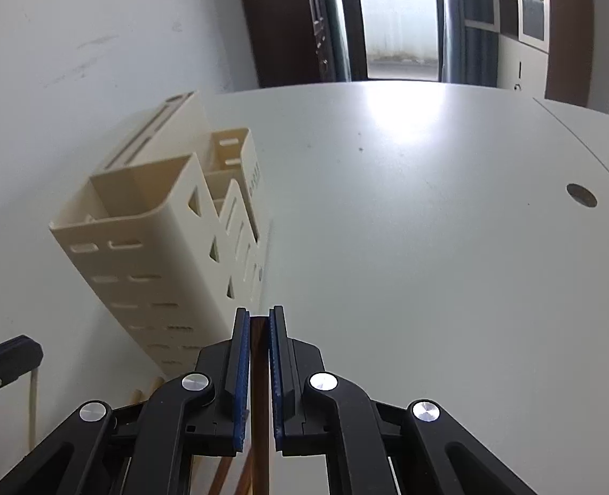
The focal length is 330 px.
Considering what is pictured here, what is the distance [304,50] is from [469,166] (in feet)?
6.034

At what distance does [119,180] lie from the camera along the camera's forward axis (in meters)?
0.180

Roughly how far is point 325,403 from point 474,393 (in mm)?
203

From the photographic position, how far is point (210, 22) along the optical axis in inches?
52.58

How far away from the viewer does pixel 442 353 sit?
242 millimetres

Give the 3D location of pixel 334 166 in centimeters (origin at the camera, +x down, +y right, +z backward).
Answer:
(-11.4, 4.4, -45.9)

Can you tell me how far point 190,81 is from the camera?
49.61 inches

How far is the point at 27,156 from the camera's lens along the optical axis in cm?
56.4

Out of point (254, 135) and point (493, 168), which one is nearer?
point (493, 168)

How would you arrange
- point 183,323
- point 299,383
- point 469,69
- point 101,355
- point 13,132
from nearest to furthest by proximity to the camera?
point 299,383 → point 183,323 → point 101,355 → point 13,132 → point 469,69

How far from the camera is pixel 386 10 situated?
2.326 metres

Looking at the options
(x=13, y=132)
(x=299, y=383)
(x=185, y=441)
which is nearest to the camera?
(x=185, y=441)

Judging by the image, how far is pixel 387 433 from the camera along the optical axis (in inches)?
2.59

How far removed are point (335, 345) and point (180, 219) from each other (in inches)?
6.60

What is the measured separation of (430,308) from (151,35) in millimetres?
1271

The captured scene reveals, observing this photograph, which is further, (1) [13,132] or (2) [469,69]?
(2) [469,69]

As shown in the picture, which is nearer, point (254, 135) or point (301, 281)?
point (301, 281)

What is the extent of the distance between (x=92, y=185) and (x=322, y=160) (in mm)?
348

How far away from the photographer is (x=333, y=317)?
0.280m

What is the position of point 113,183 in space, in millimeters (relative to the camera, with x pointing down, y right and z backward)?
(-41, -120, -181)

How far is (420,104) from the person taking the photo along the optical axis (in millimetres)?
610

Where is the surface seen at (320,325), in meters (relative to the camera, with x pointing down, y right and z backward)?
(0.066, 0.014, -0.276)

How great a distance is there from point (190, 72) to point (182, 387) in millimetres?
1502
